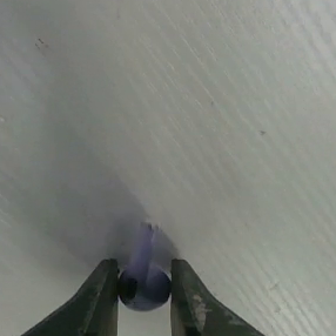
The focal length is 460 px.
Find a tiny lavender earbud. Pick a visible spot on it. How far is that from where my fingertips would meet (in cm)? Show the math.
Where the fingertips would meet: at (143, 266), depth ≈ 14.9 cm
Tiny lavender earbud: at (145, 293), depth ≈ 14.2 cm
Forward = object depth - fingertip depth = 14.2 - 14.9 = -0.7 cm
Right of the fingertips ≈ 0.1 cm
Down from the fingertips ≈ 0.7 cm
Straight-line distance = √(forward² + right² + down²) = √((-0.7)² + 0.1² + 0.7²) = 1.0 cm
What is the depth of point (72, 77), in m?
0.115
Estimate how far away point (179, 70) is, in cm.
11.5
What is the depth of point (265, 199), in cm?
13.7
